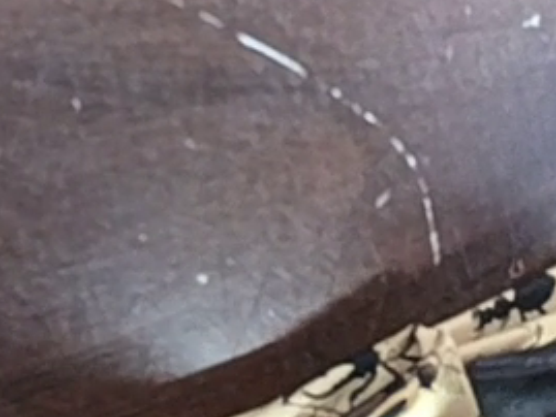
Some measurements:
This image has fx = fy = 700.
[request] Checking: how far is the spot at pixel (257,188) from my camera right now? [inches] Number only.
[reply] 4.2
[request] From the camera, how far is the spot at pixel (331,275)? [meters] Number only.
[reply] 0.115
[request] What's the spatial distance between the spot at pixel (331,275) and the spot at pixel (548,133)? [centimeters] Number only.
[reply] 5.9
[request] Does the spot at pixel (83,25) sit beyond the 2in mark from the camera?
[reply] Yes
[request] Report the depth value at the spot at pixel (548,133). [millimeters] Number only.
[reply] 137
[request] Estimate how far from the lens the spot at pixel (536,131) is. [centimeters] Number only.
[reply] 13.5
